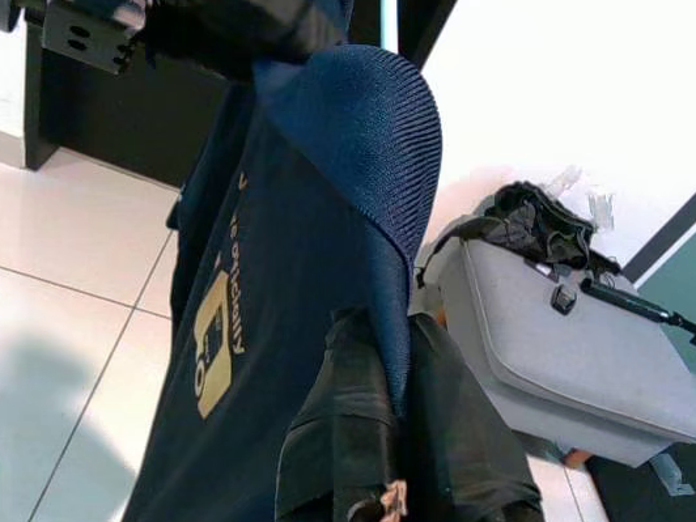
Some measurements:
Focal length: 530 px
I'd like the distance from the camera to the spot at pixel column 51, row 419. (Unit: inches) Approximately 34.1 in.
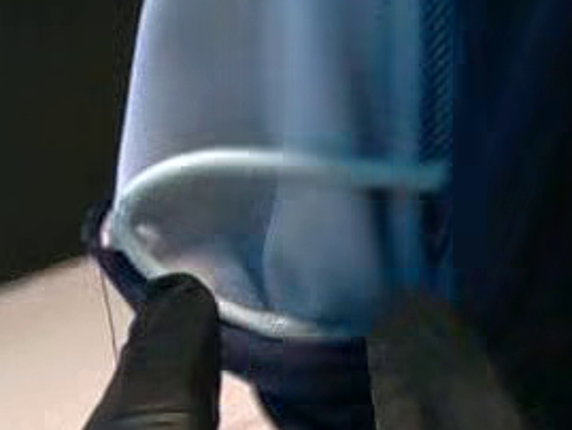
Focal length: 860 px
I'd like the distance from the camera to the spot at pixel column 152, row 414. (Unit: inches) Approximately 2.9 in.
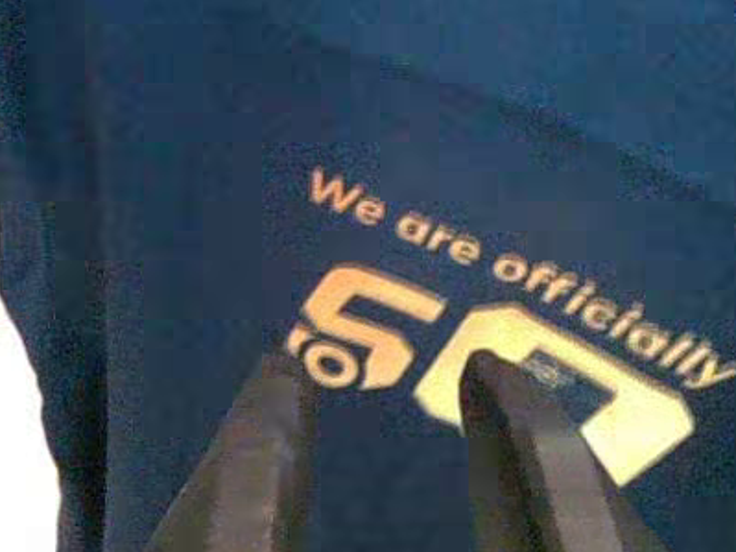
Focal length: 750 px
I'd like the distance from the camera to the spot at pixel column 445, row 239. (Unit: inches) Approximately 8.2 in.
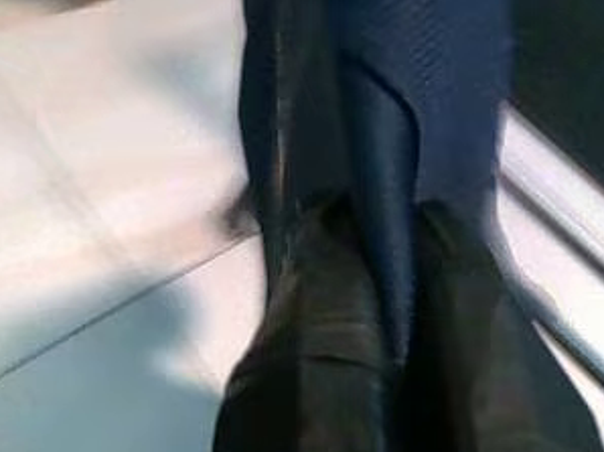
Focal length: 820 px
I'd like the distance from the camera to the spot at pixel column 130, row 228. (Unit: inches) Approximately 37.8 in.
